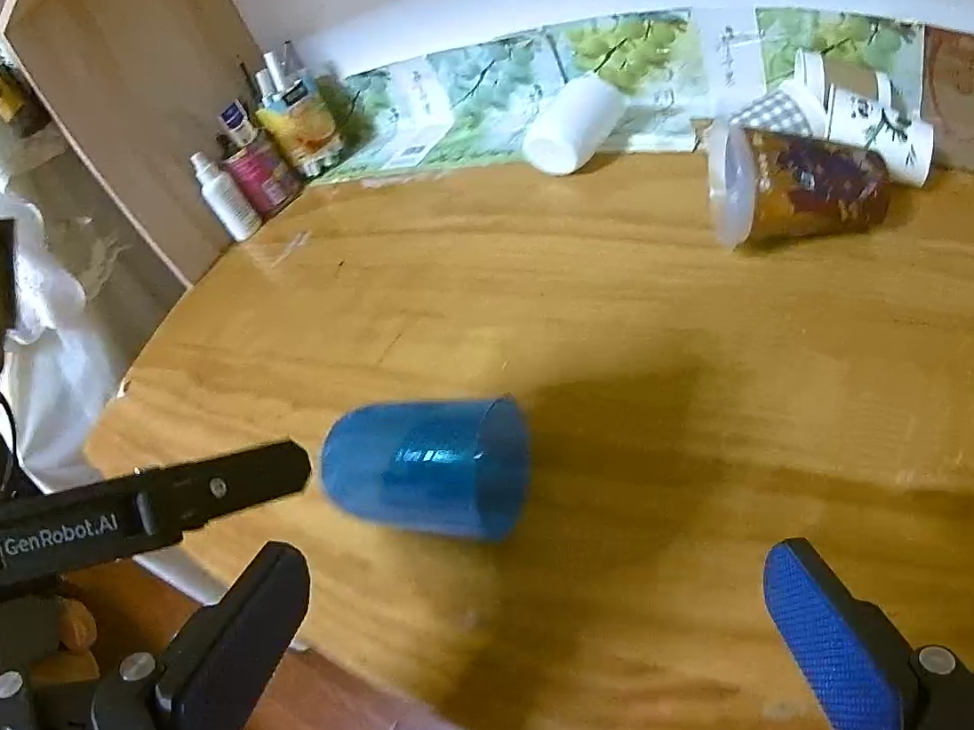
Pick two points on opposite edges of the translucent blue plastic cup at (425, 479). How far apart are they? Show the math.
Physical size: about 6.4 cm
Edges: (425, 401), (425, 531)
Apparent size = 531 - 401 = 130 px
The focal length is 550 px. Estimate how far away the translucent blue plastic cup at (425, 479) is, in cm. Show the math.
Distance from the camera = focal length * physical size / apparent size = 550 * 6.4 / 130 = 27.1 cm
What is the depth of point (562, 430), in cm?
31.0
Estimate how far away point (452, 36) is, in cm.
51.8
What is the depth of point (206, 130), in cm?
56.4
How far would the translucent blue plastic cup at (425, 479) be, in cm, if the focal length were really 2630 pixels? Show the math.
Distance from the camera = focal length * physical size / apparent size = 2630 * 6.4 / 130 = 129.5 cm
